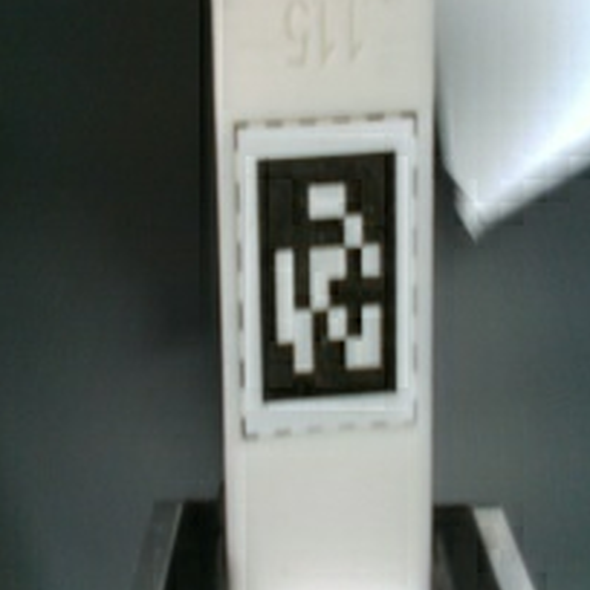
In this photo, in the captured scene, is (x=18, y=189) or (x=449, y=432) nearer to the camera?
(x=18, y=189)

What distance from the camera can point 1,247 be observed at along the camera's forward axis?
0.099 meters

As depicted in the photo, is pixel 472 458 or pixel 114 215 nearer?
pixel 114 215

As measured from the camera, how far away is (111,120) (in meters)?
0.097

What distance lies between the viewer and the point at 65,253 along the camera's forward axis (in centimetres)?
10.1

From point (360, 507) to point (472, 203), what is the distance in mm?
58

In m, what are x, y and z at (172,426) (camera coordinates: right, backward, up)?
(-0.030, -0.111, -0.018)

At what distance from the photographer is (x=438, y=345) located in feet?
0.375

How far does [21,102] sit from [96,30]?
0.018 metres

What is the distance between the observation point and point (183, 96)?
9.7cm

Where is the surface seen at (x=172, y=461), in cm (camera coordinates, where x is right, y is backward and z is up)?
(-3.0, -11.2, -2.3)

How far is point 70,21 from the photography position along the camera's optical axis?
0.093m

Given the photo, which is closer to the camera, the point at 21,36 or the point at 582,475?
the point at 21,36

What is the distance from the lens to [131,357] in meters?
0.107

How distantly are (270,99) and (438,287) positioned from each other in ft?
0.204

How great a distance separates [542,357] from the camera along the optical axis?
0.118m

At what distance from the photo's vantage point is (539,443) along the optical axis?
0.123 meters

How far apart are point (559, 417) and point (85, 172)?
12.2 cm

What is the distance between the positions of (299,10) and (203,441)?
0.225 feet

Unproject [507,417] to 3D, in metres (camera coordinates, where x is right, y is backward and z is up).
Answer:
(0.056, -0.120, -0.018)

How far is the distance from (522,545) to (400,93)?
0.097m
